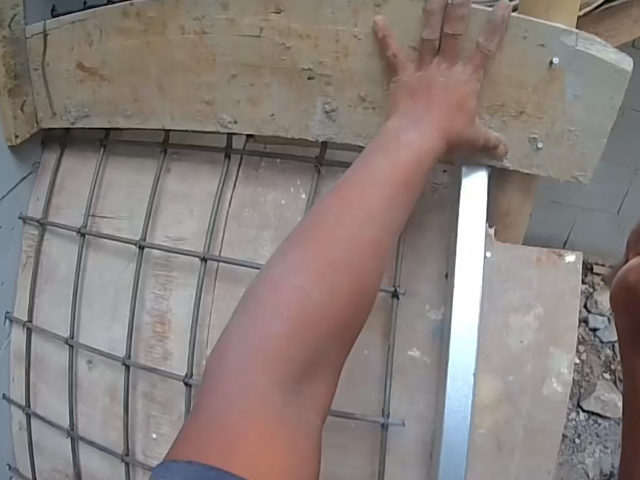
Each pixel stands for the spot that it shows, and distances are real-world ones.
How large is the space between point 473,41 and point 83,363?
26.55 inches

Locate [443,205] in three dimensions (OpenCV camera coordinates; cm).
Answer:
(15.7, -4.6, 51.9)

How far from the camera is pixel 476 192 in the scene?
17.71 inches

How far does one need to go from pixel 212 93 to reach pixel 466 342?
0.413 metres

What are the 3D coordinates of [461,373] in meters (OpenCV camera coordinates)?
(0.148, 0.145, 0.411)

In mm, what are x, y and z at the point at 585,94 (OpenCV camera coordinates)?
(272, -164, 359)

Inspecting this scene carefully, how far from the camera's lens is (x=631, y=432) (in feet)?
0.767

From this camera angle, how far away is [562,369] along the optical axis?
1.488 feet

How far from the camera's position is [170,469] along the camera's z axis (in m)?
0.181

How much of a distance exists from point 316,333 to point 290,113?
308mm

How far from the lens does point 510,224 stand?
51.3 cm

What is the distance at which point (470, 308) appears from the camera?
1.392 ft

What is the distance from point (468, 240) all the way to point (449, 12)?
0.247 metres

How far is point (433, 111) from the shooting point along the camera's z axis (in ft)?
1.140

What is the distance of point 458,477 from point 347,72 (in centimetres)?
45.6

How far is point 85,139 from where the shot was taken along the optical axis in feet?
2.055

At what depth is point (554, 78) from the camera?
36.0cm

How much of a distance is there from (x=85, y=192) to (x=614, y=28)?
77.2 centimetres
